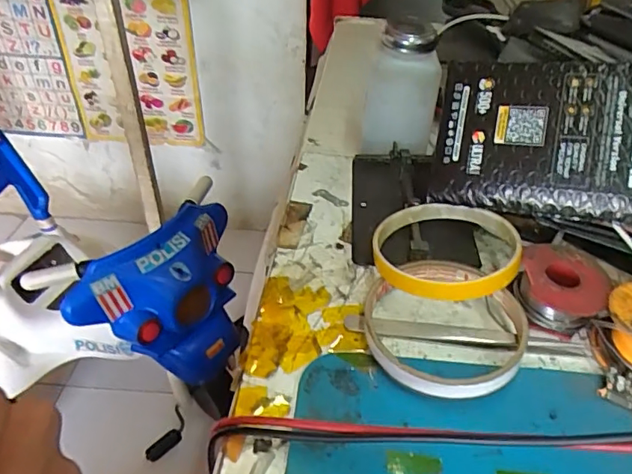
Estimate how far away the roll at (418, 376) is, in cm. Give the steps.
Edge pixels: (363, 333), (528, 333)
Actual size ≈ 8.5 cm
Apparent size = 528 − 363 = 165 px
Focal length ≈ 500 px
Distance = focal length × actual size / apparent size = 500 × 8.5 / 165 = 25.8 cm
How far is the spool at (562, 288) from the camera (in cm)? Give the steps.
Edge pixels: (513, 288), (612, 288)
Actual size ≈ 5.5 cm
Apparent size = 612 − 513 = 99 px
Distance = focal length × actual size / apparent size = 500 × 5.5 / 99 = 27.8 cm
